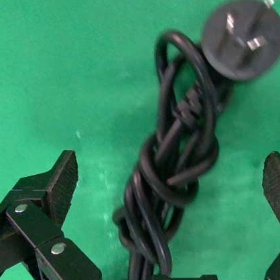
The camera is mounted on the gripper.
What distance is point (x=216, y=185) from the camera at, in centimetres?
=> 17.2
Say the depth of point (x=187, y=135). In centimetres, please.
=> 14.8
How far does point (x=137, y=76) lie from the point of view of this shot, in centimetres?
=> 16.2
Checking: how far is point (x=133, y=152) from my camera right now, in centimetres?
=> 17.1
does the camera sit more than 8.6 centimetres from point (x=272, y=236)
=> Yes.
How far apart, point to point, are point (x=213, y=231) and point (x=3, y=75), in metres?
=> 0.155
